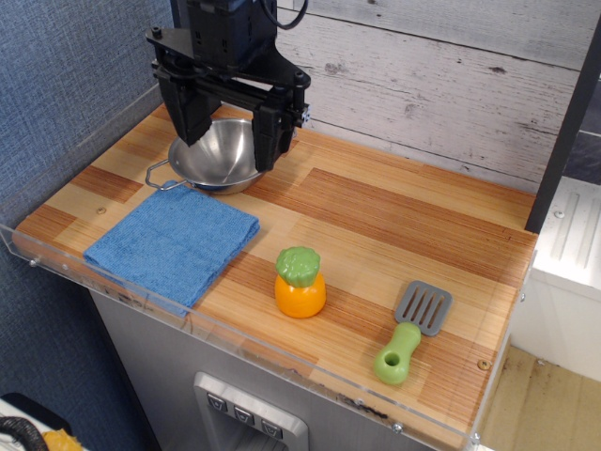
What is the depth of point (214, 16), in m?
0.28
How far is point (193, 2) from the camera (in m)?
0.28
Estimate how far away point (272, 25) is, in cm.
31.9
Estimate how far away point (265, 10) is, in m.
0.30
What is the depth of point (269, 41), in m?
0.32
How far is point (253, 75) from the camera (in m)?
0.30
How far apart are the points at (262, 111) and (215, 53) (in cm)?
3.8
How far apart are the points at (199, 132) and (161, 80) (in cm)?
4.7
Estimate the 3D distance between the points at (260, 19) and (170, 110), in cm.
8.1
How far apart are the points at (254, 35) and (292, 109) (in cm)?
4.4
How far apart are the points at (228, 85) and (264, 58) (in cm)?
2.8
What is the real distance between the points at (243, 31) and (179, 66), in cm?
5.5
